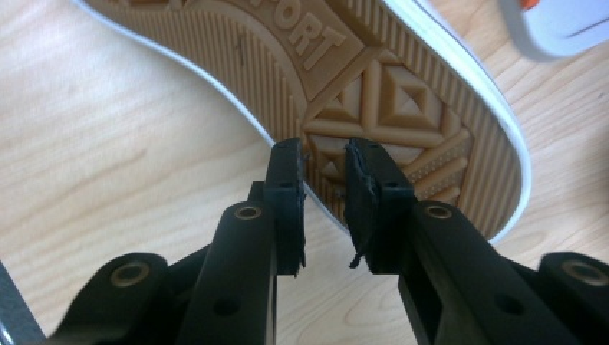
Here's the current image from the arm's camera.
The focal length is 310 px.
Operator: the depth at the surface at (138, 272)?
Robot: around 6.1 centimeters
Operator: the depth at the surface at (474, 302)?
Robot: around 5.2 centimeters
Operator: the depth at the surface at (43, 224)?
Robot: around 15.6 centimeters
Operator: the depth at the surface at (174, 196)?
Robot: around 16.0 centimeters
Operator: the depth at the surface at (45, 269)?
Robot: around 15.8 centimeters
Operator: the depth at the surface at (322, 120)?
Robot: around 12.0 centimeters
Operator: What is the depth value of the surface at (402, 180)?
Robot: around 8.4 centimeters
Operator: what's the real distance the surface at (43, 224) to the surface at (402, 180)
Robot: around 17.5 centimeters
